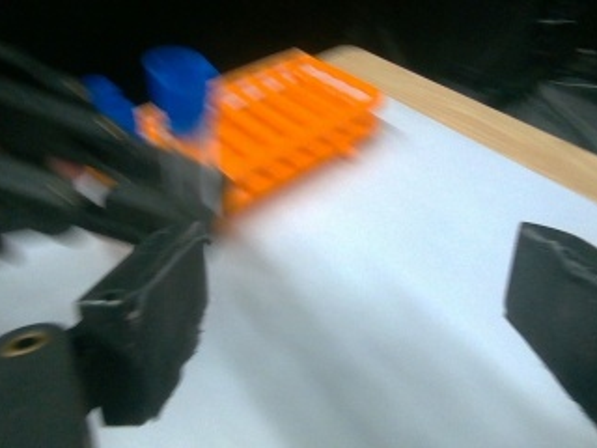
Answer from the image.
The z-distance from the camera to the point at 579,55 is 1.715 m.
The z-distance from the camera to the point at 594,387 is 0.066 m.
The z-distance from the camera to the point at 400,120 is 0.417 m.
The z-distance from the camera to the point at 176,139 is 0.118 m.
